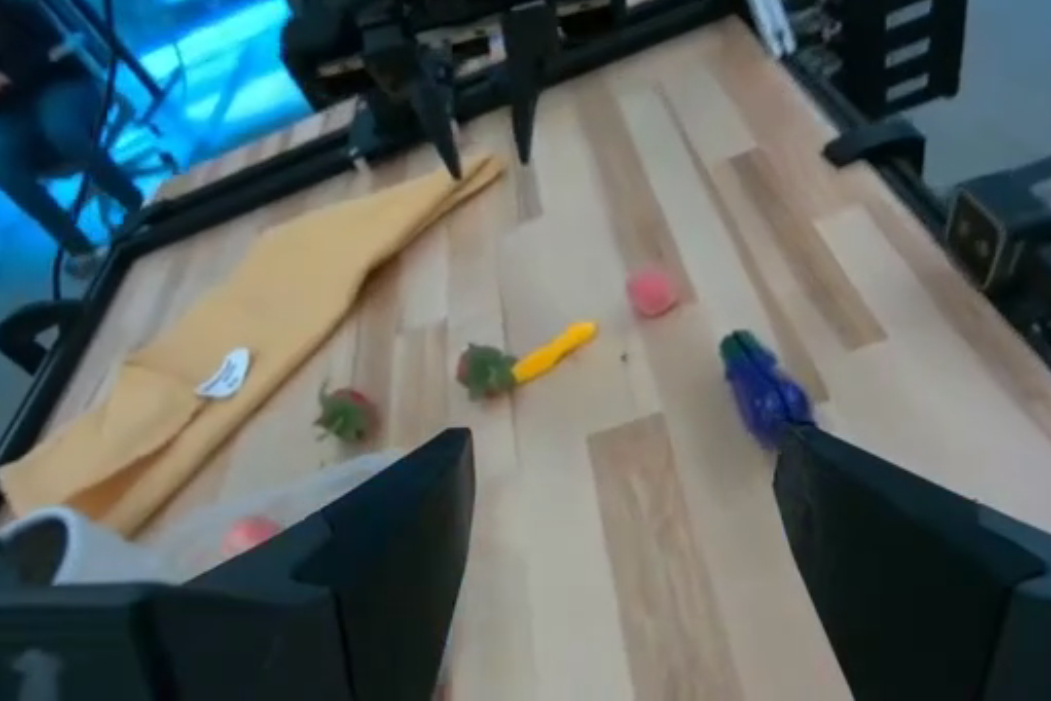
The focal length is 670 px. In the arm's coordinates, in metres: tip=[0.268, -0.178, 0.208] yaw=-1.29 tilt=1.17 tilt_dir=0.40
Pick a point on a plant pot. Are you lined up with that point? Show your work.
Plant pot: at (60, 547)
Where the gripper would land if lowered straight down: below the image
Error right in the image ≈ -0.355 m
Error up in the image ≈ 0.121 m
Image right, in the arm's axes = (cos(yaw), sin(yaw)) = (cos(-1.29), sin(-1.29)) = (0.277, -0.961)
Image up, in the arm's axes = (-sin(yaw), cos(yaw)) = (0.961, 0.277)
Move = error right × image right + error up × image up = -0.355 × (0.277, -0.961) + 0.121 × (0.961, 0.277) = (0.018, 0.375) m
New position = tip + move = (0.268, -0.178) + (0.018, 0.375) = (0.286, 0.197) m
Distance to move = √(0.018² + 0.375²) = 0.375 m
Lined up (within 0.02 m)? 0.375 ≥ 0.02, so no
